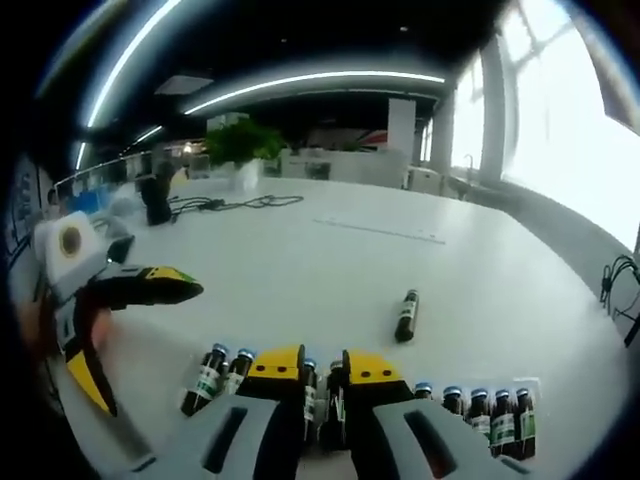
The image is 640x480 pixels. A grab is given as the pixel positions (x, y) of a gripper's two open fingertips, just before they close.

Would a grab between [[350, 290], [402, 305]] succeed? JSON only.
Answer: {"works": false, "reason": "finger_hits_object"}

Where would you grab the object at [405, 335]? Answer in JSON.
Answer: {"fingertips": [[390, 311], [425, 318]]}

